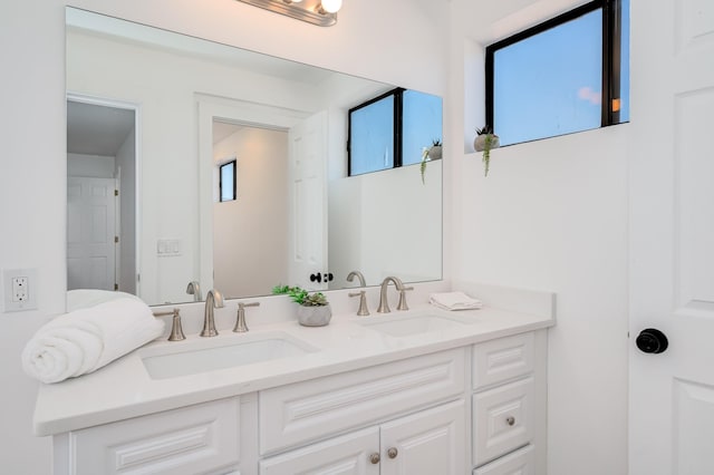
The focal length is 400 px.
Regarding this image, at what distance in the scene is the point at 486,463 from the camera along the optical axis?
151cm

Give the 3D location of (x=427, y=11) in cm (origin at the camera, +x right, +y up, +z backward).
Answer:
(36, 114, -203)

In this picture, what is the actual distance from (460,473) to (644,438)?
0.60 meters

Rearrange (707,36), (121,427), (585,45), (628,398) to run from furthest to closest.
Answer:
(585,45) → (628,398) → (707,36) → (121,427)

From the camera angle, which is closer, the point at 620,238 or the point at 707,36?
the point at 707,36

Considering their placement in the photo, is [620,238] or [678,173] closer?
[678,173]

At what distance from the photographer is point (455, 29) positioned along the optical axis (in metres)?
2.10

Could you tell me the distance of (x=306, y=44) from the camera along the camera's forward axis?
65.6 inches

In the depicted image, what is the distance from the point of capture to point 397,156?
6.66ft

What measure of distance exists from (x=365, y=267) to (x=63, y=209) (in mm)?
1168

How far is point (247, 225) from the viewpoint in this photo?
1592mm

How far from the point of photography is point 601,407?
156 cm

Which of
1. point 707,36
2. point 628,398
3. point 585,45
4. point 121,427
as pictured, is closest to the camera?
point 121,427

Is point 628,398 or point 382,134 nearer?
point 628,398

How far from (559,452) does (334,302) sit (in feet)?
3.71

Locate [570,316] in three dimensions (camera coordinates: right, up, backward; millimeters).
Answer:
(876, -322, -1653)

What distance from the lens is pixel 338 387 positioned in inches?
44.7

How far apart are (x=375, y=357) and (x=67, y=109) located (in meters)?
1.20

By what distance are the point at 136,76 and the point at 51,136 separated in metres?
0.33

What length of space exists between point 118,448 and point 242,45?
1353 millimetres

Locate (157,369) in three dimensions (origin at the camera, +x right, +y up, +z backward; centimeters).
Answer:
(-61, -41, -124)

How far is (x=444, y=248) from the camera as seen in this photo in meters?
2.13

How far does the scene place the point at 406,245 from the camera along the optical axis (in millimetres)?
2031
